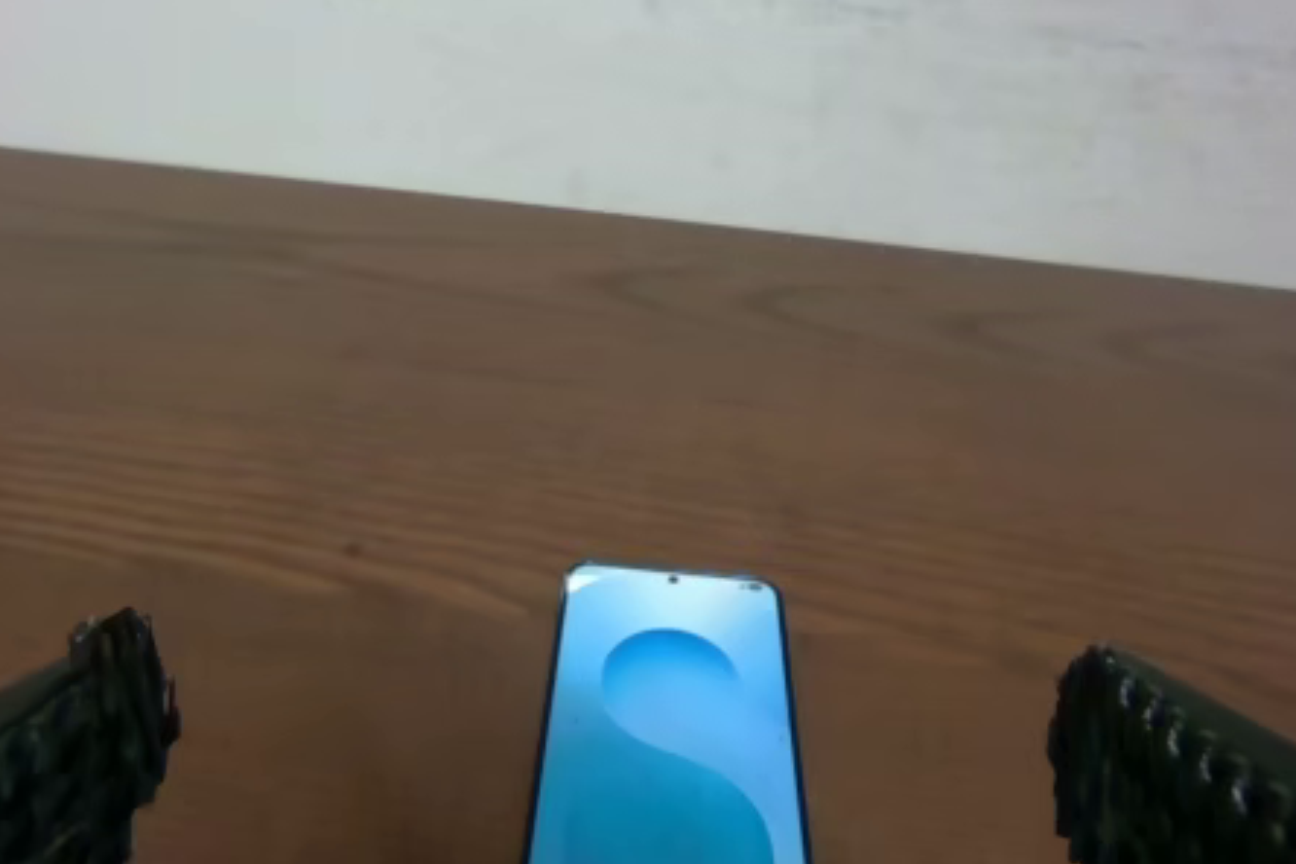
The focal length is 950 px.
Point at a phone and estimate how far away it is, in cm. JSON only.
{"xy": [666, 783], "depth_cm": 26.2}
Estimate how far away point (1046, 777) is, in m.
0.284
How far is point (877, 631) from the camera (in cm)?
32.9
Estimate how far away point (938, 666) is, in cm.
31.7
